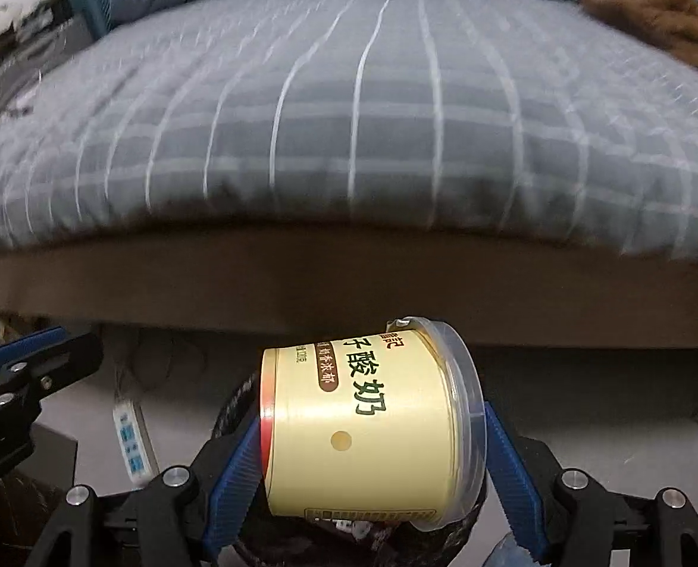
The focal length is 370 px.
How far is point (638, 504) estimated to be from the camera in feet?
0.179

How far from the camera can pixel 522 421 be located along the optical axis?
558 millimetres

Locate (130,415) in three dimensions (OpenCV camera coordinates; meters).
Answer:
(-0.446, 0.251, 0.606)

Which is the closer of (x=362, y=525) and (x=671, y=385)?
(x=362, y=525)

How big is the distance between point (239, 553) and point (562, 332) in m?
0.410

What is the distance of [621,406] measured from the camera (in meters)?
0.536

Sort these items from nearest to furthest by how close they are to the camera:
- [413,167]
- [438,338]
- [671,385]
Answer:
[438,338], [413,167], [671,385]

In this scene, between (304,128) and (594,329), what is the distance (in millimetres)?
350

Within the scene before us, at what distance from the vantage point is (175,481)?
0.069 meters

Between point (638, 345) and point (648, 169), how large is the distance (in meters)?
0.284

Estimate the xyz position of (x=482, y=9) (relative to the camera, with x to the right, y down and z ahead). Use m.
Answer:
(0.181, -0.409, 0.400)

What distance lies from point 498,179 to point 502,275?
4.19 inches

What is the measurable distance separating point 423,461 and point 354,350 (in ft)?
0.142

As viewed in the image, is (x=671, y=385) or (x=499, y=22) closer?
(x=499, y=22)

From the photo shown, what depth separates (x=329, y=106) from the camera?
21.1 centimetres

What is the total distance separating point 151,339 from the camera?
733 millimetres

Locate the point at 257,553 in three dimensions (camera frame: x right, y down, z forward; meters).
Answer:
(-0.096, 0.258, 0.279)

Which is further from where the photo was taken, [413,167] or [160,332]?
[160,332]

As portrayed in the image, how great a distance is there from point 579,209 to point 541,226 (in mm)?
29

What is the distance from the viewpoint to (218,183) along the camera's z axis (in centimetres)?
22.4

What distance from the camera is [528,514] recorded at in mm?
61

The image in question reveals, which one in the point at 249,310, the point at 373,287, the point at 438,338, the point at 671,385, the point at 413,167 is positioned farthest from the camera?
the point at 671,385

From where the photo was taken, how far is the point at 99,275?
356mm
